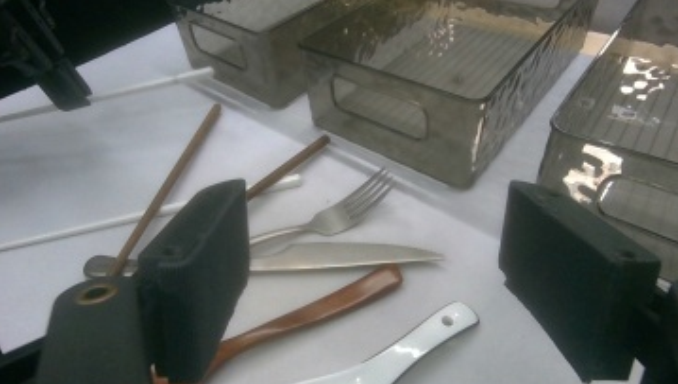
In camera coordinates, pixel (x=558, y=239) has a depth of 0.082 meters.
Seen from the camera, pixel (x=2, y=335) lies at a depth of 0.248 meters.
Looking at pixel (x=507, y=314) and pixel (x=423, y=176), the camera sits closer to pixel (x=507, y=314).
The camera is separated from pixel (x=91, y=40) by 0.612 meters.
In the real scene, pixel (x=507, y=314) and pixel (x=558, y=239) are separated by 0.163 meters, point to point.
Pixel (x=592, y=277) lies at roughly 0.073 meters from the camera.
